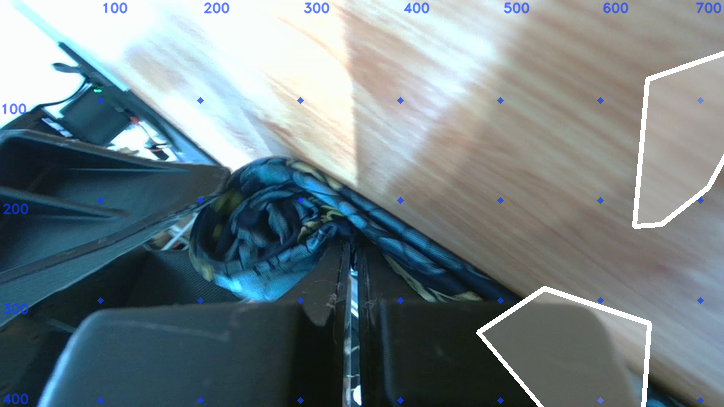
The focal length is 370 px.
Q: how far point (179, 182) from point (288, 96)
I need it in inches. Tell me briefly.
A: I get 2.5 inches.
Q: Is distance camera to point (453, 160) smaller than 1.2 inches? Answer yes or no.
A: No.
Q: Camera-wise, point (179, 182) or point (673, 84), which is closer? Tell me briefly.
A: I'd say point (673, 84).
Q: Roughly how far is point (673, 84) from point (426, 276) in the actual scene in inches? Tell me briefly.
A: Roughly 3.3 inches.
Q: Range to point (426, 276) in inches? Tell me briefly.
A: It's roughly 4.2 inches from the lens.
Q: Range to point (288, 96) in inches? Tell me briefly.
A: Depth: 3.7 inches.
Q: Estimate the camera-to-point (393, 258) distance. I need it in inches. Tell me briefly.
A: The depth is 4.5 inches.
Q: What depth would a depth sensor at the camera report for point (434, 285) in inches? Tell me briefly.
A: Its depth is about 4.2 inches.
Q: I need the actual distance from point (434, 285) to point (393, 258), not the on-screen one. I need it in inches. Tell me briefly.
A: It's about 0.6 inches.
